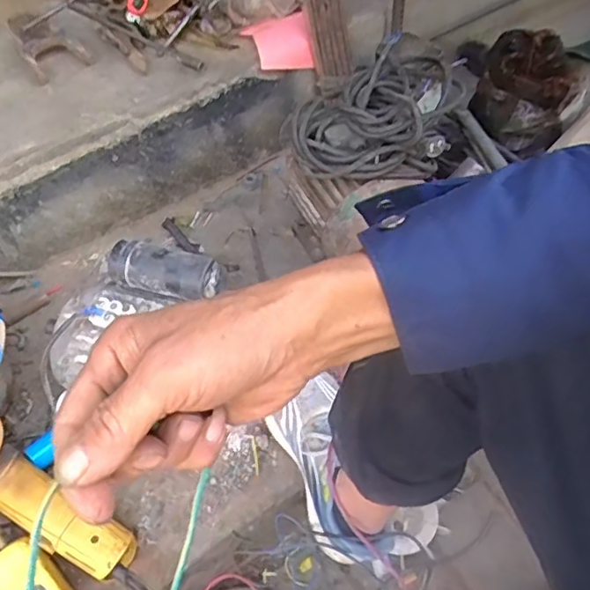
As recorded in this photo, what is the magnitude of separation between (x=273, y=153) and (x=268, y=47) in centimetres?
19.1

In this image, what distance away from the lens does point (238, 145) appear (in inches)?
42.20

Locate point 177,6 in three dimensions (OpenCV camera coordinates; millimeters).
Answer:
(-213, -523, 1077)

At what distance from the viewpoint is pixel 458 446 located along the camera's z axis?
503 mm

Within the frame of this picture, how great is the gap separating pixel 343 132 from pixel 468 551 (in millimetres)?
614

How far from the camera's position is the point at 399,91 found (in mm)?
793

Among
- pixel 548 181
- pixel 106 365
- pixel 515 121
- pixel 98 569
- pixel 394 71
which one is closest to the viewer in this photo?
pixel 106 365

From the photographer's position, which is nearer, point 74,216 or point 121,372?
point 121,372

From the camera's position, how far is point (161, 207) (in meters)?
1.06

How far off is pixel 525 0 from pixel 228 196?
2.174ft

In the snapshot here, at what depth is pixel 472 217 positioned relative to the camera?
29.7 cm

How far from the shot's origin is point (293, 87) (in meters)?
1.08

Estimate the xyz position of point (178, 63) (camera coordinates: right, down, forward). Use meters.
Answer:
(-0.198, -0.393, 1.010)

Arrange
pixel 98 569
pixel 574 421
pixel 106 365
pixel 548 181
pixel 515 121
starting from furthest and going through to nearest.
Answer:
pixel 515 121
pixel 98 569
pixel 574 421
pixel 548 181
pixel 106 365

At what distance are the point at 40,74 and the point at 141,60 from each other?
0.562 ft

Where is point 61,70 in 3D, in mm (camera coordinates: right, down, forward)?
(-404, -388, 1028)

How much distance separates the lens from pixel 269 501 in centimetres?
78.0

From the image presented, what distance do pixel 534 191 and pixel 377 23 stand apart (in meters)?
0.93

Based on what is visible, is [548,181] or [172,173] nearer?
[548,181]

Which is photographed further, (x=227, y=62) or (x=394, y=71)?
(x=227, y=62)

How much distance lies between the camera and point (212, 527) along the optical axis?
0.74 metres

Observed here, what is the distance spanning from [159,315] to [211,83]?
2.626ft

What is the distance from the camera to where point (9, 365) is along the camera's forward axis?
0.88 m
